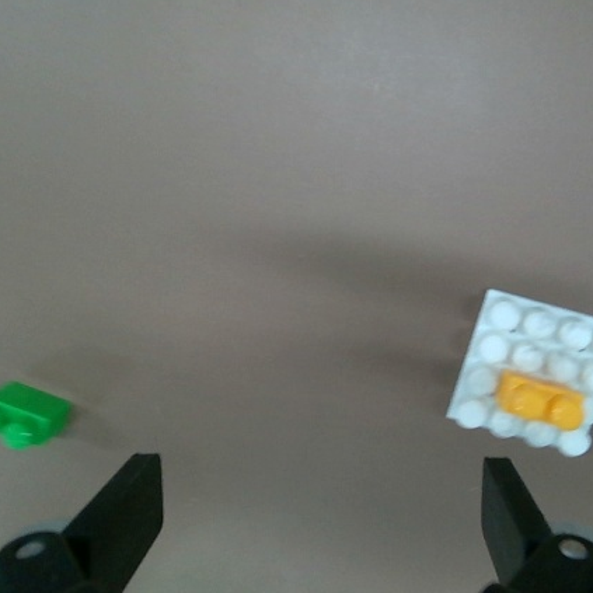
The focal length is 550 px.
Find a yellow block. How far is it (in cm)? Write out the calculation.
Location: (527, 397)
Endpoints: (497, 388), (583, 414)
Apparent size = sqrt((583 - 497)^2 + (414 - 388)^2) = 90 px
Actual size ≈ 7.0 cm
Distance from the camera = focal length * actual size / apparent size = 550 * 7.0 / 90 = 42.8 cm
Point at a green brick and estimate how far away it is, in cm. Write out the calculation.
Location: (23, 414)
Endpoints: (8, 446), (29, 387)
Apparent size = sqrt((29 - 8)^2 + (446 - 387)^2) = 63 px
Actual size ≈ 6.1 cm
Distance from the camera = focal length * actual size / apparent size = 550 * 6.1 / 63 = 53.3 cm
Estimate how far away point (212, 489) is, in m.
0.544
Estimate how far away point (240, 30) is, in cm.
45.1
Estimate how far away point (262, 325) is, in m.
0.503
